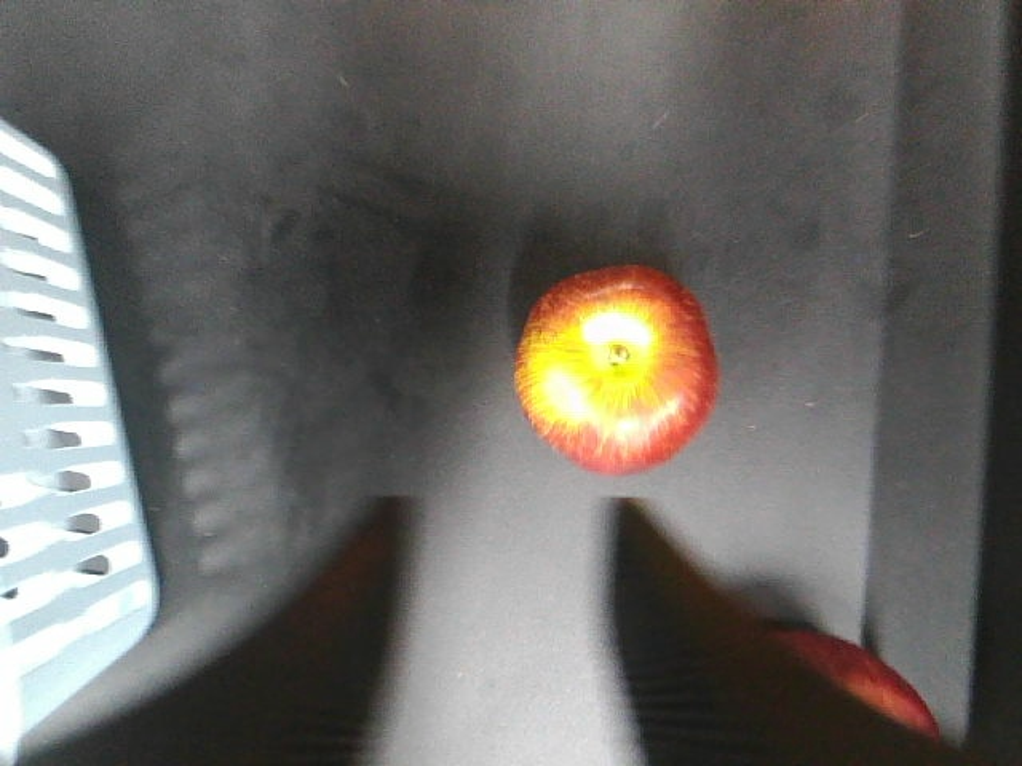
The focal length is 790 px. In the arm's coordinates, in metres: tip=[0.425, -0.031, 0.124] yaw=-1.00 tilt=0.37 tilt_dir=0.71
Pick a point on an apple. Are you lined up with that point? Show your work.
Apple: pixel (615, 366)
Spot straight below the gripper: (523, 427)
Error right in the picture ≈ 0.031 m
Error up in the picture ≈ 0.028 m
Picture right, in the arm's axes = (cos(yaw), sin(yaw)) = (cos(-1.00), sin(-1.00)) = (0.540, -0.841)
Picture up, in the arm's axes = (-sin(yaw), cos(yaw)) = (0.841, 0.540)
Move = error right × picture right + error up × picture up = 0.031 × (0.540, -0.841) + 0.028 × (0.841, 0.540) = (0.040, -0.011) m
Goal = tip + move = (0.425, -0.031) + (0.040, -0.011) = (0.465, -0.042) m
Length of the move = √(0.040² + (-0.011)²) = 0.041 m
Lined up (within 0.02 m)? 0.041 ≥ 0.02, so no
